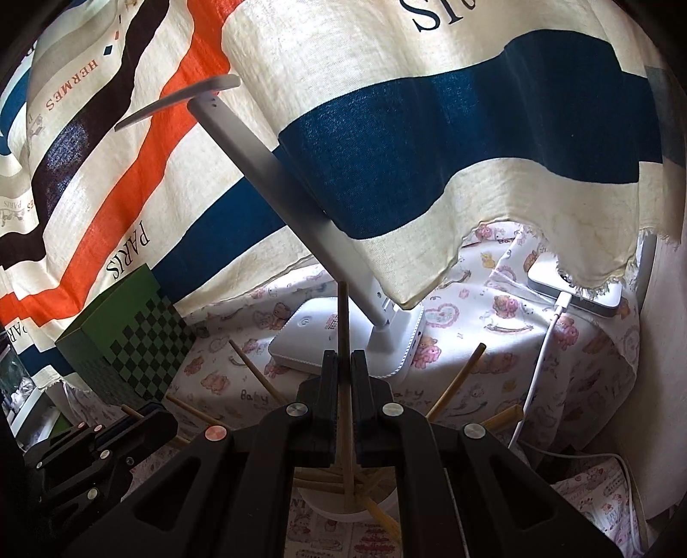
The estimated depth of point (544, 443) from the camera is twenty-one centimetres.
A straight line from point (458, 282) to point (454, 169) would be thirteen centimetres long.
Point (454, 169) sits fourteen centimetres from the camera.
